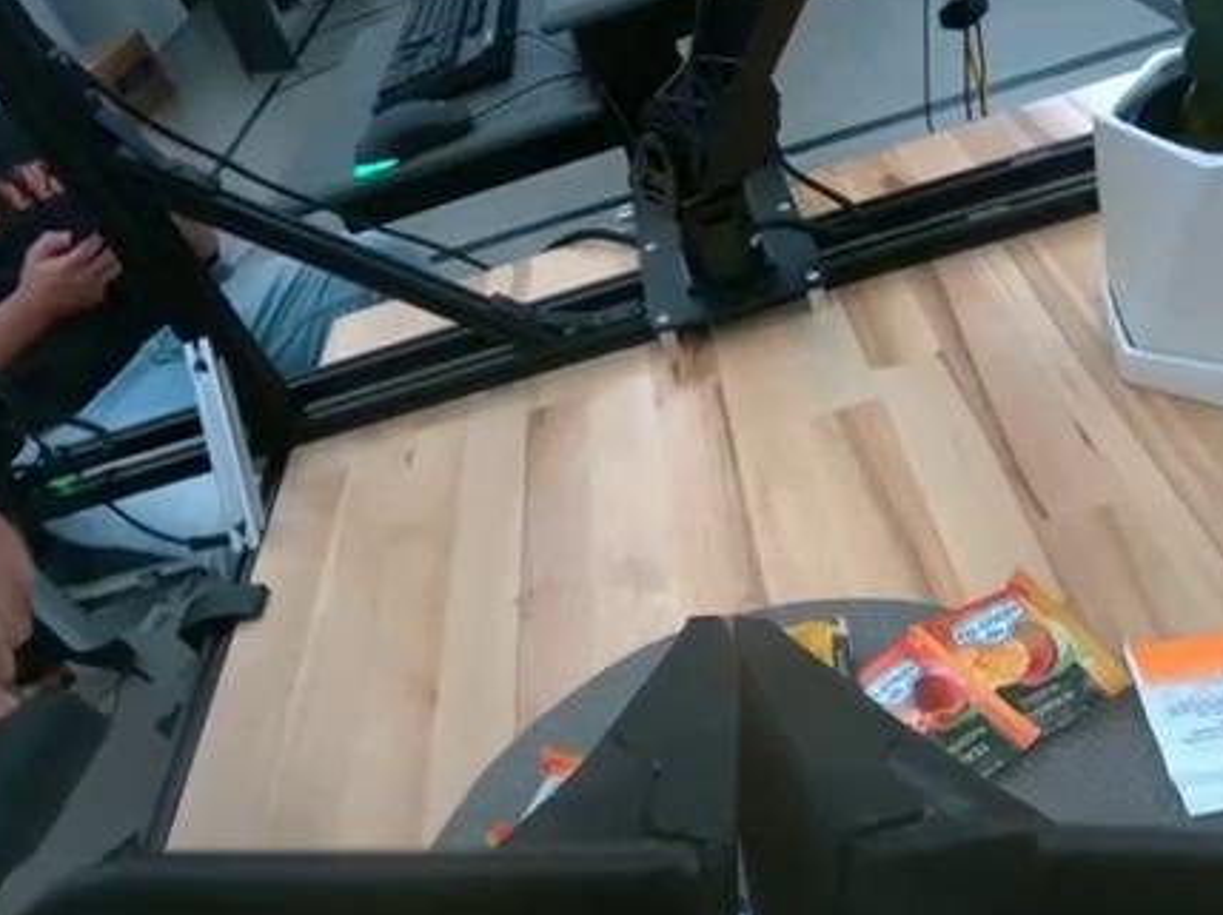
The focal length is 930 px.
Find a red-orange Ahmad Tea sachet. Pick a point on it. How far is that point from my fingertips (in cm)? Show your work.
Where the fingertips would meet: at (731, 659), depth ≈ 10.9 cm
Red-orange Ahmad Tea sachet: at (1022, 648), depth ≈ 40.5 cm
Ahead = object depth - fingertip depth = 40.5 - 10.9 = 29.6 cm
Right of the fingertips ≈ 15.7 cm
Down from the fingertips ≈ 4.6 cm
Distance = sqrt(ahead^2 + right^2 + down^2) = sqrt(29.6^2 + 15.7^2 + 4.6^2) = 33.8 cm
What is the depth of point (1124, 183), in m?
0.447
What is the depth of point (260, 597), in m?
0.588
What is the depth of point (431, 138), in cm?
88.8
